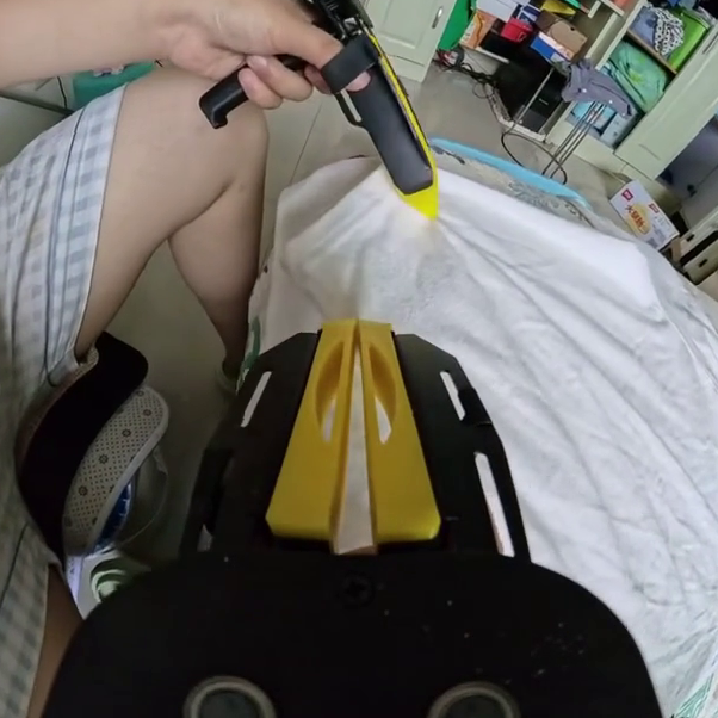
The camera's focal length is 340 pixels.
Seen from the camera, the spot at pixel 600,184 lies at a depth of one hundred eighty-eight centimetres.
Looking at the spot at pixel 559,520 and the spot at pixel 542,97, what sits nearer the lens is the spot at pixel 559,520.
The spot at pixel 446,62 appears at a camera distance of one hundred ninety-nine centimetres.
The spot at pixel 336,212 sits twenty-nine centimetres from the camera.
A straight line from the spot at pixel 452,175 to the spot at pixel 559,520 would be thirty-four centimetres long.
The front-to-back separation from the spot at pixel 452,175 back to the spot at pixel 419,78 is one hundred forty-three centimetres.
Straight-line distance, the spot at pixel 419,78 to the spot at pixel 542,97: eighty-two centimetres.
